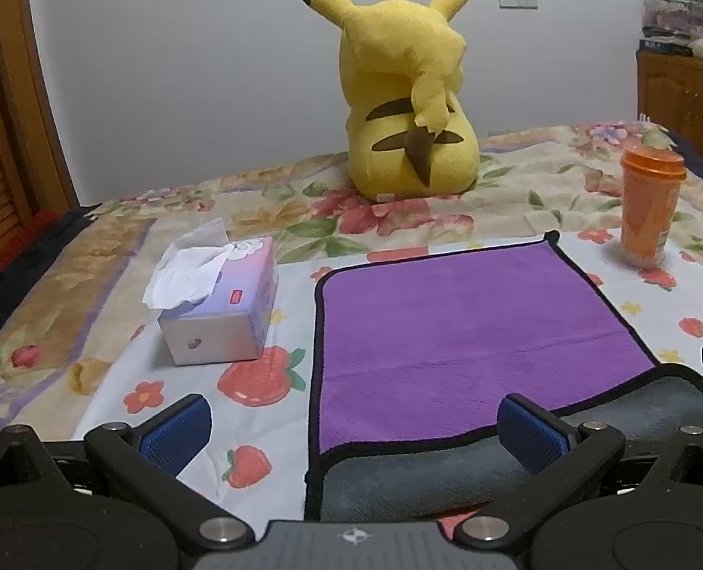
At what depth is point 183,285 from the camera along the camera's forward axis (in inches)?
16.10

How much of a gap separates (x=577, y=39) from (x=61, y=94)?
2.240m

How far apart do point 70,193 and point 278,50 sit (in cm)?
108.8

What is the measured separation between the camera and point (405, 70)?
0.654m

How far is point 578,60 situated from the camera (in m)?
1.566

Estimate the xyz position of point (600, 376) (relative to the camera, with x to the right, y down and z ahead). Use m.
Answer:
(0.206, 0.075, 0.322)

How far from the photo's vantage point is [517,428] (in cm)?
12.3

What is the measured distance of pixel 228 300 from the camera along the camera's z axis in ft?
1.298

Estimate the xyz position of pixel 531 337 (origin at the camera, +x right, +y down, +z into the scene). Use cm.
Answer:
(16.3, 4.8, 38.0)

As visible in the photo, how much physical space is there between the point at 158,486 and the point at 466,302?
40.3cm

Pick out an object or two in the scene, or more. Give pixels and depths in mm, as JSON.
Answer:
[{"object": "tissue box", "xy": [222, 306], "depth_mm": 388}, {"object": "purple towel", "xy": [473, 336], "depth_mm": 393}]

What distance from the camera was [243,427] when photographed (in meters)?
0.334

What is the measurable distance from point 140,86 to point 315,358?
1673 millimetres

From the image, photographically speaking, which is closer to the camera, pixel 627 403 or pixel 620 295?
pixel 627 403

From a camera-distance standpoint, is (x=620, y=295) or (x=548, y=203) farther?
(x=548, y=203)

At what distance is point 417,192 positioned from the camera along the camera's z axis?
0.741 m

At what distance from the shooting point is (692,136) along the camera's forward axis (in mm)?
1321

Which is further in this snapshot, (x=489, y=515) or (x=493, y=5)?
(x=493, y=5)
